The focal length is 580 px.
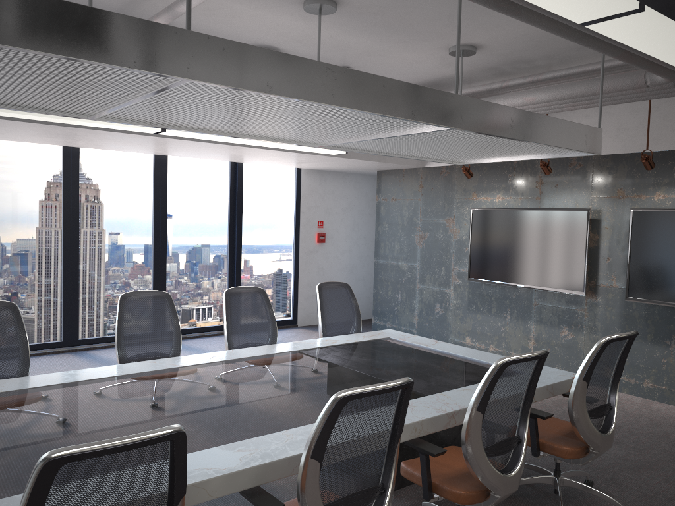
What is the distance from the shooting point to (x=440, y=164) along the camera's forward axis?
8.16m

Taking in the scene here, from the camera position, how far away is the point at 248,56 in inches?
97.8

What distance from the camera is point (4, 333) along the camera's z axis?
3733mm

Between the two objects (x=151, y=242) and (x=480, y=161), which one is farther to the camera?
(x=151, y=242)

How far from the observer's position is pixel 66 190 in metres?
7.25

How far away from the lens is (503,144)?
410cm

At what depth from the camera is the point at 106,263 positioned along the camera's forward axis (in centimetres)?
762

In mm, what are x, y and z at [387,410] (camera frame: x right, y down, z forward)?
(200, 632, 2351)

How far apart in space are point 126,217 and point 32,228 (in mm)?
1141

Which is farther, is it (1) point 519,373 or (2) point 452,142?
(2) point 452,142

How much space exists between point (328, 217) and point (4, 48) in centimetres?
777

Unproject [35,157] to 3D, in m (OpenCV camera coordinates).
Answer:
(-3.62, -1.14, 7.03)

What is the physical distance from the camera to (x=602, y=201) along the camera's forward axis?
20.9ft

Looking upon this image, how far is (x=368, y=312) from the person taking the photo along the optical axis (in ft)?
34.2

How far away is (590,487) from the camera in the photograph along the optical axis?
11.7ft

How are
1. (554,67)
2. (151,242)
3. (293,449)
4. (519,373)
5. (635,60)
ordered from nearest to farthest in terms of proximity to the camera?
(293,449)
(519,373)
(635,60)
(554,67)
(151,242)

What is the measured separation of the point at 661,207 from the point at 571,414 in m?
3.46

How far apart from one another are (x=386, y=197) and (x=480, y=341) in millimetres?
2682

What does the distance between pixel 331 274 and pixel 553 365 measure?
4.10 meters

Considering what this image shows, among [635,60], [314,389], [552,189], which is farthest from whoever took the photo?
[552,189]

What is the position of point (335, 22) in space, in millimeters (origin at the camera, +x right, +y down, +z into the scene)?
(-13, -1869, 4730)

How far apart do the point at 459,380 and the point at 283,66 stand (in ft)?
7.39

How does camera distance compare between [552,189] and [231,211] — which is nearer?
[552,189]
